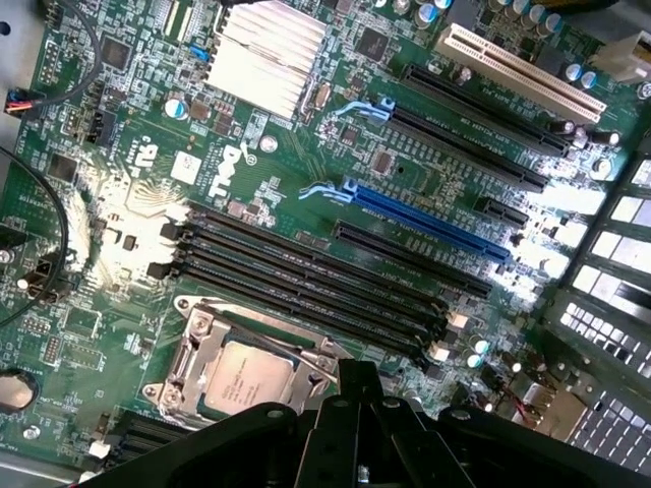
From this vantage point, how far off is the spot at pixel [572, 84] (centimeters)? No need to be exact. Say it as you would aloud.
Nineteen centimetres.
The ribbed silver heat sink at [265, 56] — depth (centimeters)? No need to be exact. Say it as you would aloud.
Seventeen centimetres.
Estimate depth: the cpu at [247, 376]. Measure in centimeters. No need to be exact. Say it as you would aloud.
Twenty-one centimetres.
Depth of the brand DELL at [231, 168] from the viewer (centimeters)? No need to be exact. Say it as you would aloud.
Nineteen centimetres.
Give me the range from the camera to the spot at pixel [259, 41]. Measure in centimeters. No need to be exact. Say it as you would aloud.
Seventeen centimetres.
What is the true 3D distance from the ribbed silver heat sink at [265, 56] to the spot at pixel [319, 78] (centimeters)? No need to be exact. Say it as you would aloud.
Three centimetres.
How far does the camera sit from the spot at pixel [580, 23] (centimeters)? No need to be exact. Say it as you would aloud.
Nineteen centimetres.
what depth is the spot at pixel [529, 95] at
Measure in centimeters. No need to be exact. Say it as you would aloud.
Nineteen centimetres.
